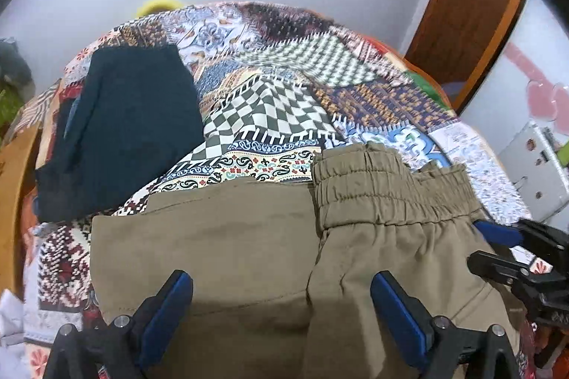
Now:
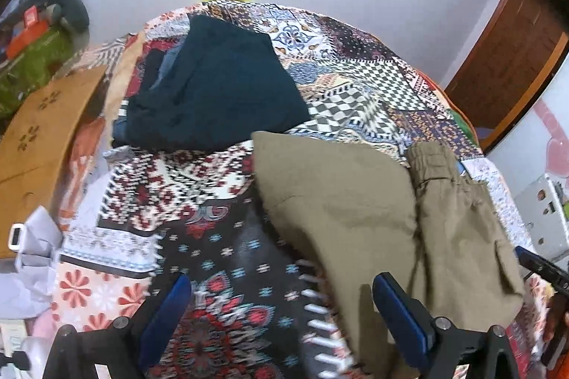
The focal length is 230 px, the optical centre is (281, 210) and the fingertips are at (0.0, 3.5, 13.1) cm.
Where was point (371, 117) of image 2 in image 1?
[280, 115]
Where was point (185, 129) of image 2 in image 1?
[83, 193]
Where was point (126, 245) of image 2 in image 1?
[62, 324]
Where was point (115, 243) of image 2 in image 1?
[54, 324]
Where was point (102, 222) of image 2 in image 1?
[42, 304]
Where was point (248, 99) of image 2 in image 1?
[139, 137]
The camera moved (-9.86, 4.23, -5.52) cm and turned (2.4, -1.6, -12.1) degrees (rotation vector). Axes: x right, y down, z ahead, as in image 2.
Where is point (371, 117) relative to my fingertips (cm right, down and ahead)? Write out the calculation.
Same point in image 1: (280, 115)
Lens distortion: too large to triangulate
Depth by eye ≈ 28.0 cm
Right of the camera ≈ 12.4 cm
Down from the camera ≈ -12.8 cm
From the fingertips = (right, down, depth) - fingertips = (12.4, -12.8, 28.0) - (0.0, 3.5, 13.1) = (12.4, -16.3, 14.9) cm
Between the fingers? no
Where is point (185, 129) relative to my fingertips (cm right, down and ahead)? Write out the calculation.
Same point in image 1: (83, 193)
Lens distortion: too large to triangulate
Depth by eye ≈ 25.8 cm
Right of the camera ≈ -12.0 cm
Down from the camera ≈ -10.3 cm
From the fingertips = (right, down, depth) - fingertips = (-12.0, -10.3, 25.8) - (0.0, 3.5, 13.1) = (-12.0, -13.8, 12.7) cm
Between the fingers? no
